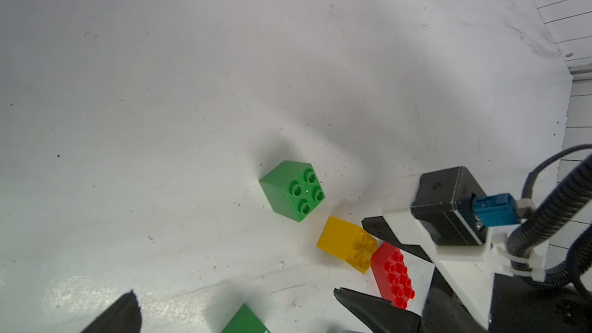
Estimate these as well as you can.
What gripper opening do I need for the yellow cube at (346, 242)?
0.031 meters.
